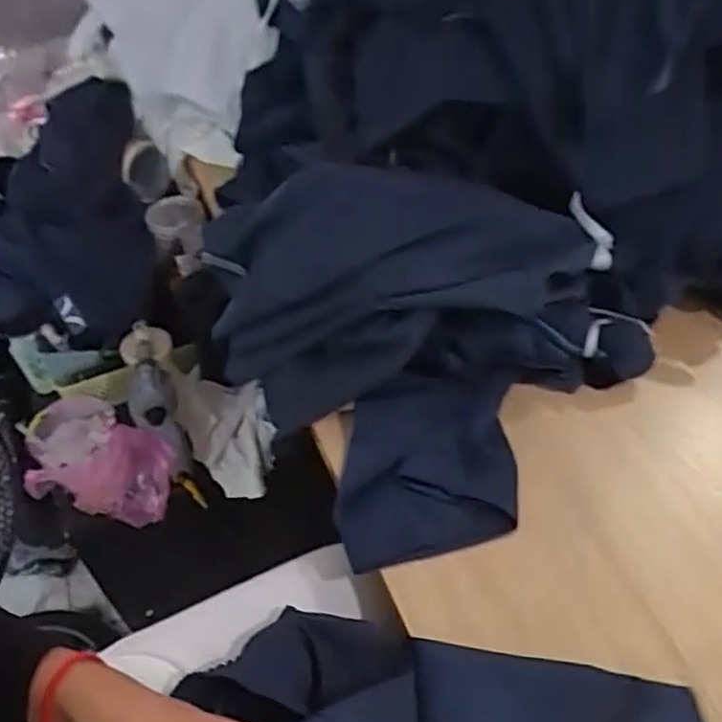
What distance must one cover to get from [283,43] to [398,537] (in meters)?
0.654

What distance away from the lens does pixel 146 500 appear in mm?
994

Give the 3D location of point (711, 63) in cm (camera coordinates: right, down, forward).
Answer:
(31.0, -26.2, 65.9)

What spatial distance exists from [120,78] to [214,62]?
10.87 inches

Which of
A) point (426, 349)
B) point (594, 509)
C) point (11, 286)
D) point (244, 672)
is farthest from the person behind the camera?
point (11, 286)

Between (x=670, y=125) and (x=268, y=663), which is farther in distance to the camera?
(x=670, y=125)

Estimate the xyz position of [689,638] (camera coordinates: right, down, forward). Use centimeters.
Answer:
(25.0, 21.1, 54.9)

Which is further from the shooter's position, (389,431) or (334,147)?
(334,147)

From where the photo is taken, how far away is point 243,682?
530 millimetres

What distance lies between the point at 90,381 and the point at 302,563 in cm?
65.7

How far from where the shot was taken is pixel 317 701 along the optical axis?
0.522m

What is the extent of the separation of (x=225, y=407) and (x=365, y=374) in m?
0.504

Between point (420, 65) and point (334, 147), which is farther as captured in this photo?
point (334, 147)

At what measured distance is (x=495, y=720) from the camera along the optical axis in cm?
48.4

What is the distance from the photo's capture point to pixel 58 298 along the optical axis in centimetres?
107.3

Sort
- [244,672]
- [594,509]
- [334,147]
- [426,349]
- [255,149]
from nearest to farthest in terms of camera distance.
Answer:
[244,672]
[594,509]
[426,349]
[334,147]
[255,149]

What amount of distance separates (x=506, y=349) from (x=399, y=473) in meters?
0.151

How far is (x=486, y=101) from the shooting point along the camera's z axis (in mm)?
713

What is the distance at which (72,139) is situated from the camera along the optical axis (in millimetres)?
1123

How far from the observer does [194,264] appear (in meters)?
1.120

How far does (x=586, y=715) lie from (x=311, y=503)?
2.144 ft

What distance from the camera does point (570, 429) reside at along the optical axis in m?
0.671

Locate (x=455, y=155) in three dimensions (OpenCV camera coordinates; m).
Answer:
(0.096, -0.209, 0.746)
